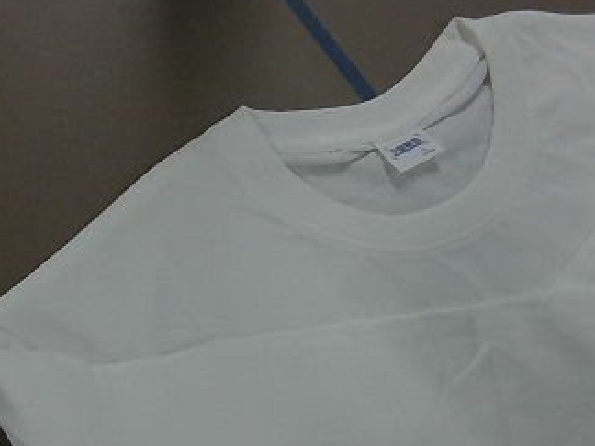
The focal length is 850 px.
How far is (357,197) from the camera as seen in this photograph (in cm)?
45.4

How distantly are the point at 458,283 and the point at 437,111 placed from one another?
107 mm

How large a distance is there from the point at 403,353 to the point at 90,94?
21.0 centimetres

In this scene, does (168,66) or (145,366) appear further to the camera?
(168,66)

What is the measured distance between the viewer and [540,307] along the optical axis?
0.442 meters

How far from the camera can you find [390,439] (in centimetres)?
39.1

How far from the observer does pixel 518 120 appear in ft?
1.645

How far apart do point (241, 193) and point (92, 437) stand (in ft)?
0.479

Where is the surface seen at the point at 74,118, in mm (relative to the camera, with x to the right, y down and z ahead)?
(-116, -55, 443)

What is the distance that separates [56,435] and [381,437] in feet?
0.481

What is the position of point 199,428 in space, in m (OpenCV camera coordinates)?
(-0.044, 0.092, 0.375)

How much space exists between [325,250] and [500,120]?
139 mm

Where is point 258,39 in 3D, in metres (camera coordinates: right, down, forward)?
(-0.023, -0.104, 0.493)

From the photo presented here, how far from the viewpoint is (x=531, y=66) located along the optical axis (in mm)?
523

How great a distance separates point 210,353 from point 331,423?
0.064 meters

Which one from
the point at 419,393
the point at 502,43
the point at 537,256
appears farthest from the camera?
the point at 502,43

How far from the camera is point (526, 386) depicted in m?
0.418

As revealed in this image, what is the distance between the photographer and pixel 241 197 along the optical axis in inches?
17.24

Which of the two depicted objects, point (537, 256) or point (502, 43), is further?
point (502, 43)

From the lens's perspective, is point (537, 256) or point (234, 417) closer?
point (234, 417)

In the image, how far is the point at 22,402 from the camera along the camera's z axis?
0.363 m

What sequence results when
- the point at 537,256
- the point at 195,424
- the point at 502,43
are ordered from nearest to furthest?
the point at 195,424 → the point at 537,256 → the point at 502,43

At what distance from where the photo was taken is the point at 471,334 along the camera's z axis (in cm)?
42.6
